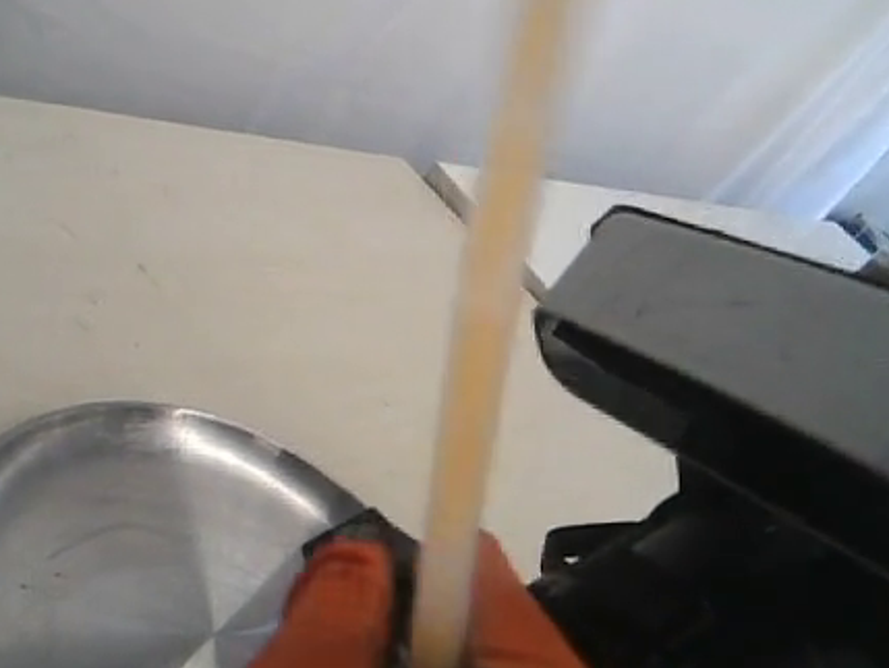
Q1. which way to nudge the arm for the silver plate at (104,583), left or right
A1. left

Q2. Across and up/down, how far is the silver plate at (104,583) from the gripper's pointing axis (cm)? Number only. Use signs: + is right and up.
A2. -13.4, -18.9

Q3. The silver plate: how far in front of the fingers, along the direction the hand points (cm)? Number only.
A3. 27.7

